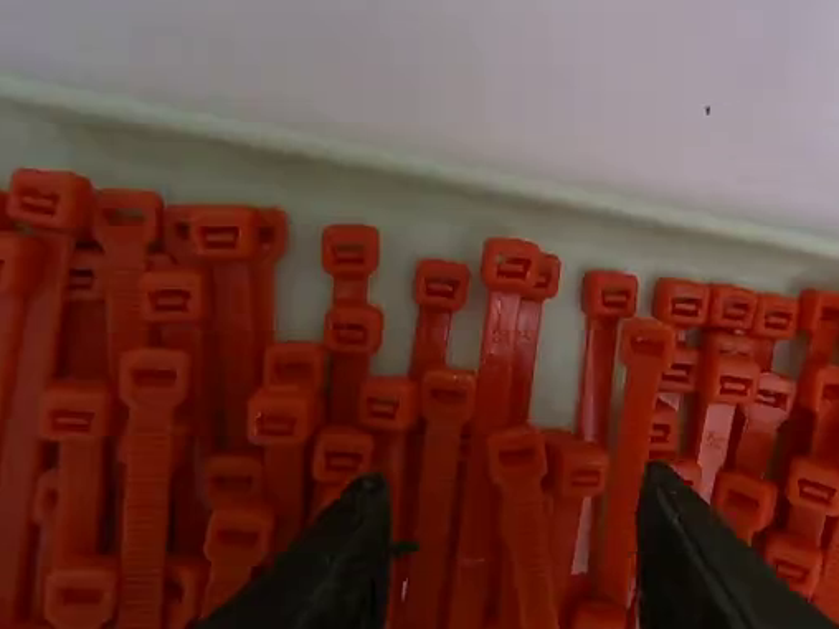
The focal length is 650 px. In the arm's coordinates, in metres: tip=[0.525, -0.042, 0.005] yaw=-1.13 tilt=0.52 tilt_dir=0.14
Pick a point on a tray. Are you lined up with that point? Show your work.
Tray: pixel (466, 202)
Spot straight below the gripper: (502, 475)
Error right in the picture ≈ -0.005 m
Error up in the picture ≈ 0.046 m
Picture right, in the arm's axes = (cos(yaw), sin(yaw)) = (cos(-1.13), sin(-1.13)) = (0.427, -0.904)
Picture up, in the arm's axes = (-sin(yaw), cos(yaw)) = (0.904, 0.427)
Move = error right · picture right + error up · picture up = -0.005 · (0.427, -0.904) + 0.046 · (0.904, 0.427) = (0.039, 0.024) m
Target = tip + move = (0.525, -0.042) + (0.039, 0.024) = (0.564, -0.018) m
Distance to move = √(0.039² + 0.024²) = 0.046 m
Lined up (within 0.02 m)? 0.046 ≥ 0.02, so no
